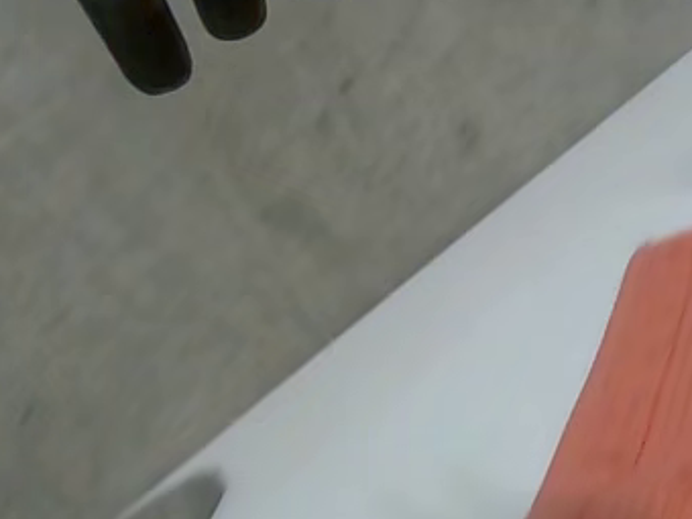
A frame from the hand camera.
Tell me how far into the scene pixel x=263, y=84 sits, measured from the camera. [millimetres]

Roughly 654 mm.

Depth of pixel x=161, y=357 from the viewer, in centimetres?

It's roughly 62.9 cm from the lens.

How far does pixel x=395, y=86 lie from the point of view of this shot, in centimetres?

Roughly 69.6 cm.

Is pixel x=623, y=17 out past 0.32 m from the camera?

yep

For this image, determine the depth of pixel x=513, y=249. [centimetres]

59.9 cm.

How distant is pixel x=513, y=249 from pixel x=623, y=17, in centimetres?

Close to 34.2 cm.

